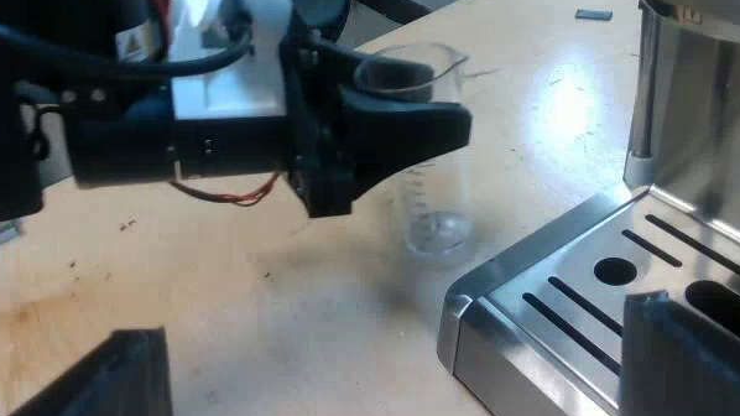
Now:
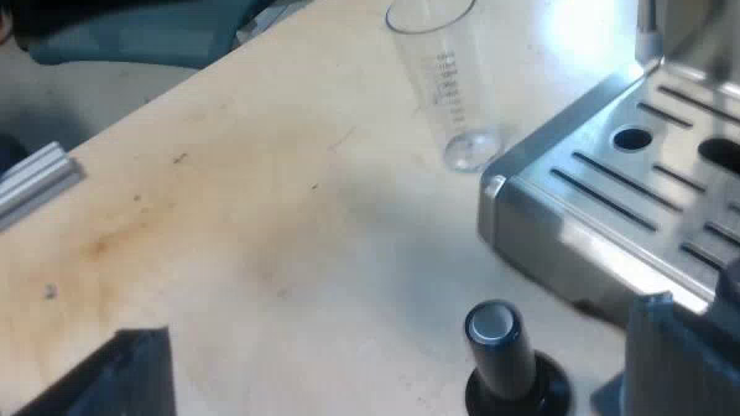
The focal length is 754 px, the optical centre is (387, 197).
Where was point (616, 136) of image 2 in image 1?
[598, 266]
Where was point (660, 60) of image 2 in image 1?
[650, 186]
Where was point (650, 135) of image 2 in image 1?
[634, 269]
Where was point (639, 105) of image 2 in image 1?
[624, 233]
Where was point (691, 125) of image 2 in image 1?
[680, 263]
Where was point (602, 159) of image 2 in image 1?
[581, 289]
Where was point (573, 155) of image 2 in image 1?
[550, 280]
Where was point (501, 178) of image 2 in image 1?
[469, 299]
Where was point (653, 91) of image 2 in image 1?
[641, 218]
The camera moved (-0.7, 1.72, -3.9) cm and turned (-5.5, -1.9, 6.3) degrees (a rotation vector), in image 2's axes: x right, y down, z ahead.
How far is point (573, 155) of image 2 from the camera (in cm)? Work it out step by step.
Same point in image 1: (550, 280)
Lens distortion: small
With the camera's turn undone = (550, 280) rotated by (5.5, 1.9, -6.3) degrees = (580, 188)
Shift in y = 188 − 155 = 33 px
Pixels from centre = 188 − 197 = -9 px
Depth = (focal length × move down − pixels from centre × move ahead) / shift = (754 × 1.72 − (-9) × (-3.9)) / 33 = (1296.88 − 35.1) / 33 = 1261.78 / 33 = 38.2 cm
